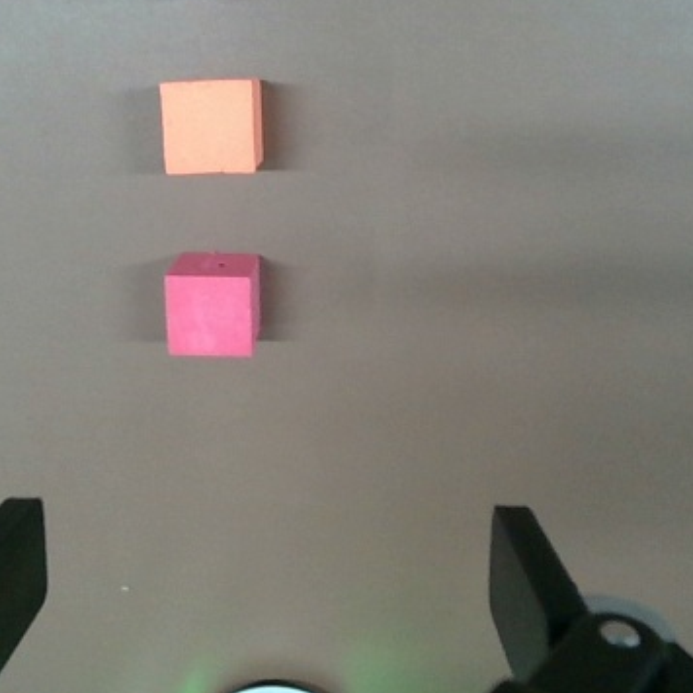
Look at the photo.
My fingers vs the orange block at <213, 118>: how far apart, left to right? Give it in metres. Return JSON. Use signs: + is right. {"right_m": -0.056}
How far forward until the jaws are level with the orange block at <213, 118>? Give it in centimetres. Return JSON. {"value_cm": 33.6}
